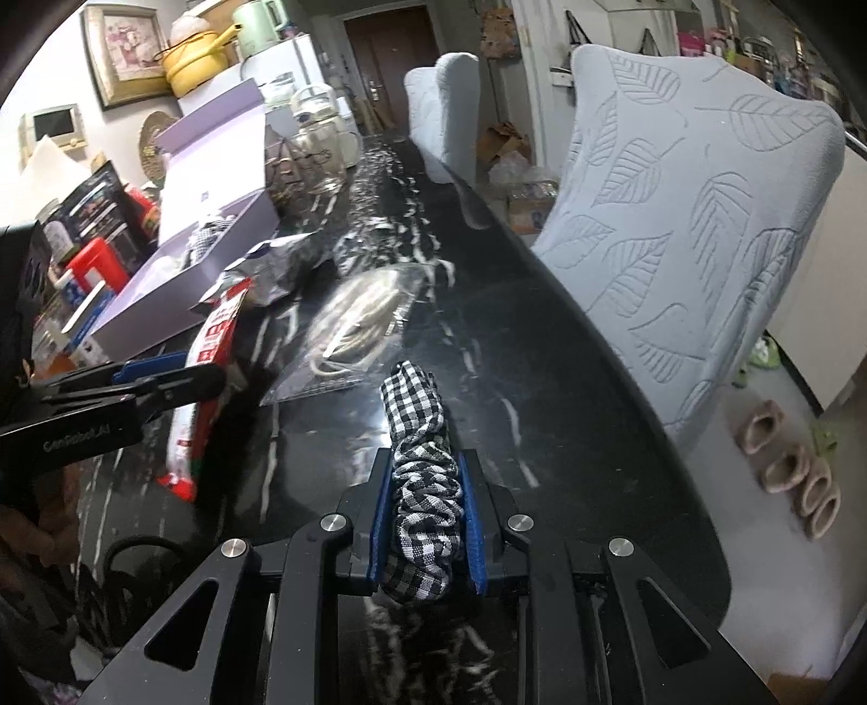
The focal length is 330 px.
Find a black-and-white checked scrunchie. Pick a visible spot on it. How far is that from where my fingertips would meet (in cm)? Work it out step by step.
Where the fingertips would meet: at (429, 461), depth ≈ 12.9 cm
Black-and-white checked scrunchie: at (428, 495), depth ≈ 9.6 cm
Ahead = object depth - fingertip depth = 9.6 - 12.9 = -3.3 cm
Right of the fingertips ≈ -0.1 cm
Down from the fingertips ≈ 0.1 cm
Distance = √(ahead² + right² + down²) = √((-3.3)² + (-0.1)² + 0.1²) = 3.3 cm
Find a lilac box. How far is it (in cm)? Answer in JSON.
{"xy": [215, 170], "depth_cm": 38.6}
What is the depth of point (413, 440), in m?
0.115
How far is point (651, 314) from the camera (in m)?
0.331
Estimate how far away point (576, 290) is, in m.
0.452
